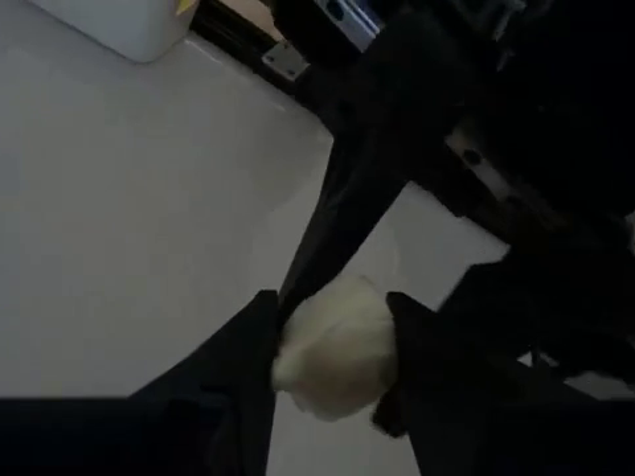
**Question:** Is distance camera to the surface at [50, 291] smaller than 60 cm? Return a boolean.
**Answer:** true

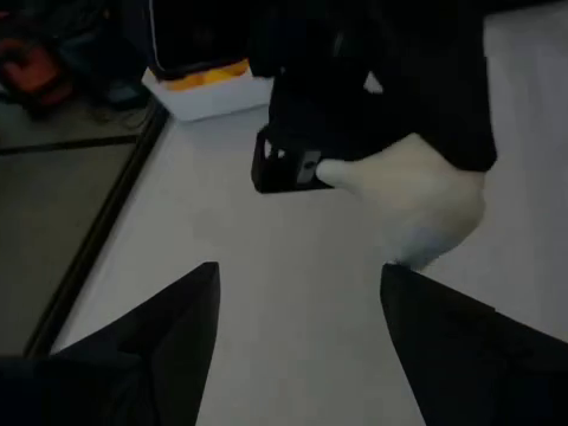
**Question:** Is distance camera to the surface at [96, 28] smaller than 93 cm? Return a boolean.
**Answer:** false

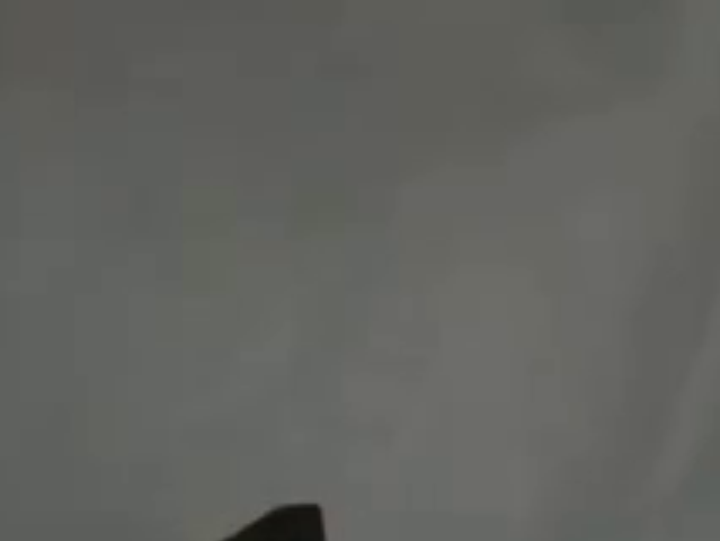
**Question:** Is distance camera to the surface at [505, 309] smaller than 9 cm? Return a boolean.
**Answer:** false

